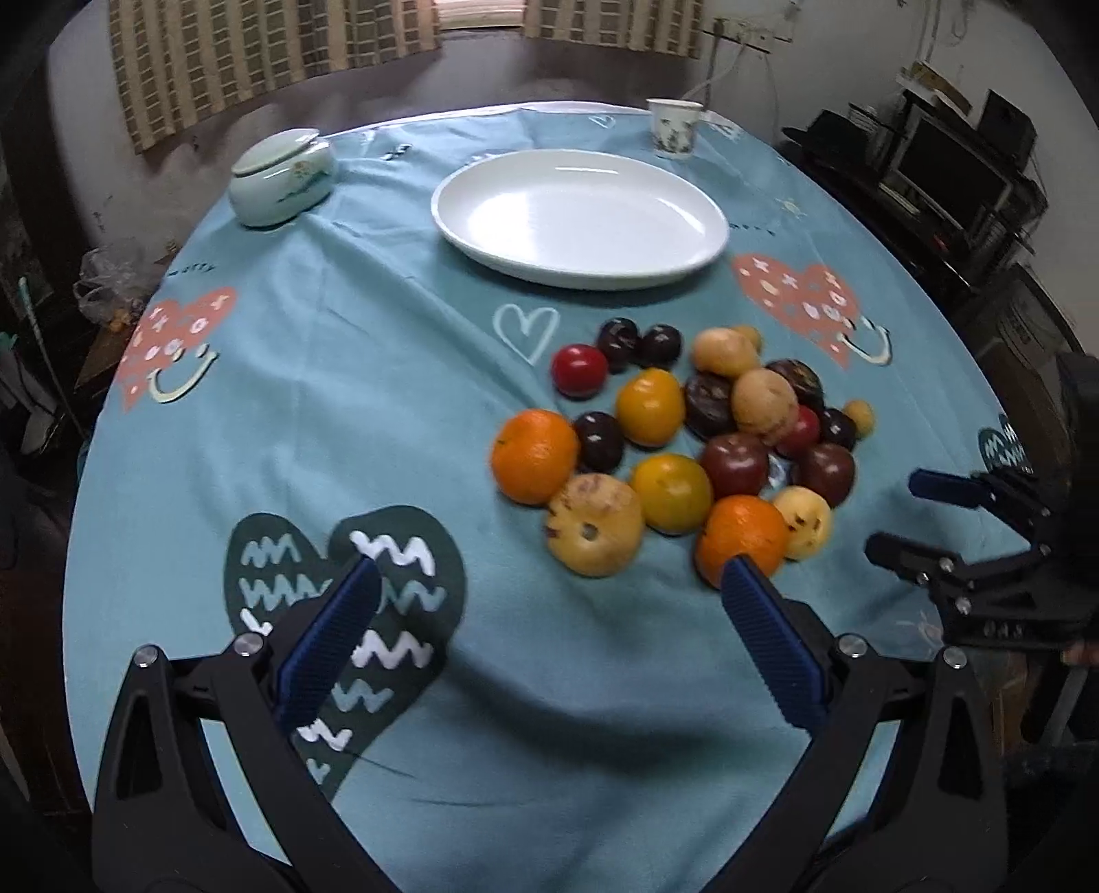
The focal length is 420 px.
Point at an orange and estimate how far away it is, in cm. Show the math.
Position in the image: (536, 448)
Edges: (511, 499), (555, 413)
Apparent span = sqrt((555 - 511)**2 + (499 - 413)**2) = 97 px
True span ~ 4.5 cm
Depth = focal length * true span / apparent span = 420 * 4.5 / 97 = 19.5 cm
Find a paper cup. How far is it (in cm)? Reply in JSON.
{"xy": [673, 119], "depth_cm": 40.7}
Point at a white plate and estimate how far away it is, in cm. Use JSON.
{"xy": [570, 218], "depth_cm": 34.3}
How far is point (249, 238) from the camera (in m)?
0.336
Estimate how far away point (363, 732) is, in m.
0.141
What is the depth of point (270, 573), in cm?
17.6
